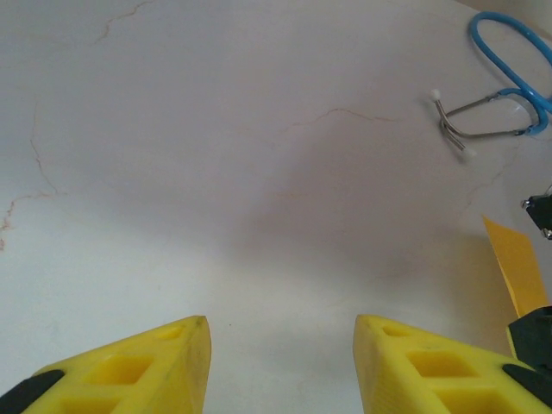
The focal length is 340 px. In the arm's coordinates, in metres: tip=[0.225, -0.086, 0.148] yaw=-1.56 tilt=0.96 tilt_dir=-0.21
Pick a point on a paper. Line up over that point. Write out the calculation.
Paper: pixel (516, 263)
Going straight down, the gripper lands at: (215, 360)
Offset right in the image ≈ 0.254 m
Offset up in the image ≈ 0.078 m
Image right, in the arm's axes = (cos(yaw), sin(yaw)) = (cos(-1.56), sin(-1.56)) = (0.011, -1.000)
Image up, in the arm's axes = (-sin(yaw), cos(yaw)) = (1.000, 0.011)
Move = offset right · image right + offset up · image up = 0.254 · (0.011, -1.000) + 0.078 · (1.000, 0.011) = (0.081, -0.253) m
New position = tip + move = (0.225, -0.086) + (0.081, -0.253) = (0.306, -0.339) m
Length of the move = √(0.081² + (-0.253)²) = 0.266 m
Lined up before the move (within 0.02 m)? 0.266 ≥ 0.02, so no
